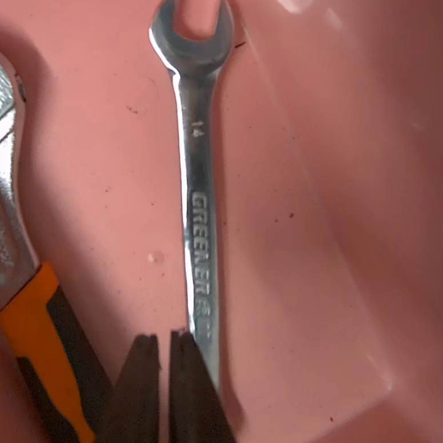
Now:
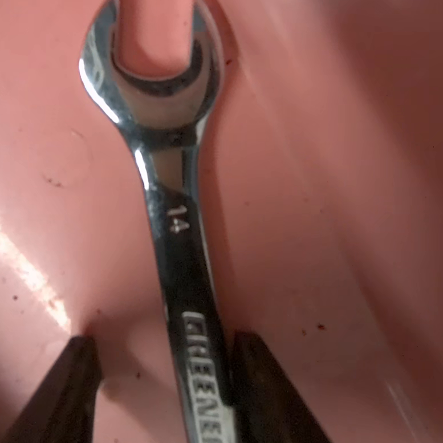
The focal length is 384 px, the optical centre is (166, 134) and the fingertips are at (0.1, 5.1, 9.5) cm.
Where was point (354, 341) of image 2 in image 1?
[311, 226]
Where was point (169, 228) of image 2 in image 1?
[191, 134]
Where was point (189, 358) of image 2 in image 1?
[193, 226]
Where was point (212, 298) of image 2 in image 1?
[211, 184]
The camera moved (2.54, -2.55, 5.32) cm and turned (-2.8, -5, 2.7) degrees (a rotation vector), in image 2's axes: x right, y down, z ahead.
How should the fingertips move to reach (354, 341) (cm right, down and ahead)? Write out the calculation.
Match in image 1: (311, 226)
Lens distortion: small
Corrected for the turn = (311, 226) rotated by (2.8, 5, -2.7) degrees = (353, 202)
Shift in y = 202 - 341 = -139 px
Pixels from centre = 202 - 134 = 68 px
Depth = (focal length × move down - pixels from centre × move ahead) / shift = (384 × (-2.55) - 68 × 5.32) / (-139) = (-979.2 - 361.76) / (-139) = -1340.96 / (-139) = 9.6 cm
Right of the camera ≈ 4.7 cm
Down from the camera ≈ 4.9 cm
Offset = (right, down, depth) - fingertips = (4.7, 4.9, 9.6) - (0.1, 5.1, 9.5) = (4.6, -0.2, 0.1) cm
Between the fingers? maybe
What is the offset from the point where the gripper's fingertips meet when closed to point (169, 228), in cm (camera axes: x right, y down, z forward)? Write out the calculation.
Match in image 1: (191, 134)
Lens distortion: small
Corrected for the turn = (191, 134) rotated by (2.8, 5, -2.7) degrees = (225, 113)
Shift in y = 113 - 228 = -115 px
Pixels from centre = 113 - 134 = -21 px
Depth = (focal length × move down - pixels from centre × move ahead) / shift = (384 × (-2.55) - (-21) × 5.32) / (-115) = (-979.2 - (-111.72)) / (-115) = -867.48 / (-115) = 7.5 cm
Right of the camera ≈ 0.1 cm
Down from the camera ≈ 1.7 cm
Offset = (right, down, depth) - fingertips = (0.1, 1.7, 7.5) - (0.1, 5.1, 9.5) = (0.0, -3.4, -2.0) cm
Between the fingers? no
